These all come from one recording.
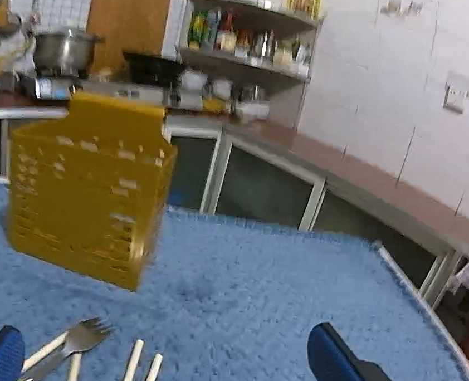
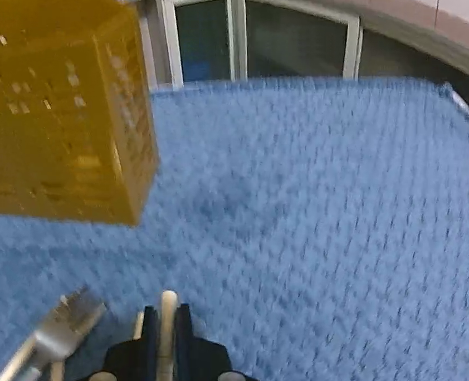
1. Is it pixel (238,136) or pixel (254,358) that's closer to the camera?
Pixel (254,358) is closest.
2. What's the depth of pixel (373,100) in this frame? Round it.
0.37 meters, roughly.
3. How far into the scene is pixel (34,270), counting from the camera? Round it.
It's 0.19 meters away.
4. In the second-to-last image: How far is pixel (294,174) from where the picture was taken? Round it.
It's roughly 1.24 meters from the lens.
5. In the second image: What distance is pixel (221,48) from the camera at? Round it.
Approximately 1.31 meters.
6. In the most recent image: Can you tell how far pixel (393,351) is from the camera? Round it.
Its depth is about 0.16 meters.
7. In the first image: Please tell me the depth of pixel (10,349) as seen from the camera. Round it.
0.08 meters or so.
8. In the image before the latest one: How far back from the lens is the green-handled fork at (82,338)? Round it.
The camera is 0.22 meters from the green-handled fork at (82,338).
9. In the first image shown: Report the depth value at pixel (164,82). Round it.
1.42 meters or so.
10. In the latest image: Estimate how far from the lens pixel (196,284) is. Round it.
Roughly 0.19 meters from the viewpoint.
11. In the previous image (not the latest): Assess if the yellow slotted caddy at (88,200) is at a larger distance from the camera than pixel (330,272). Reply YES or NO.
NO
